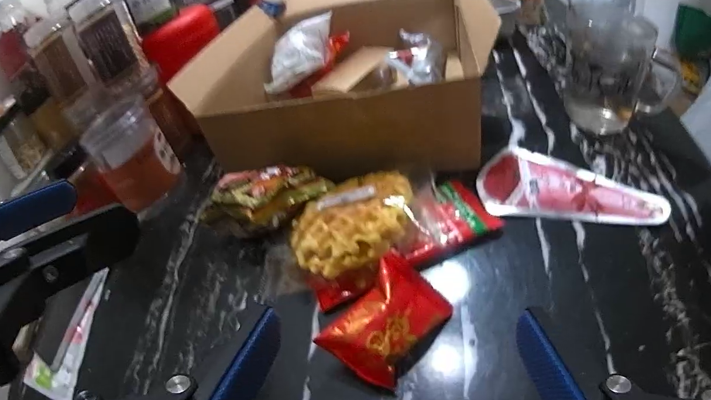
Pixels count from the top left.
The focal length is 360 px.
Operator: How far is the red cone packet located at (x=570, y=194) from me, looking through this camera? Use centimetres. Roughly is fine. Digits only.
Robot: 25
Operator: Out of the open cardboard box and the green-brown packet located at (x=263, y=198), which one is the farther away?
Robot: open cardboard box
Operator: Estimate the distance between the camera and the waffle packet located at (x=347, y=233). Use centimetres. Roughly is fine. Digits only.
Robot: 22
Operator: How wide does the hand have to open to take the green-brown packet located at (x=263, y=198)? Use centimetres. Roughly is fine. Digits only.
Robot: 4
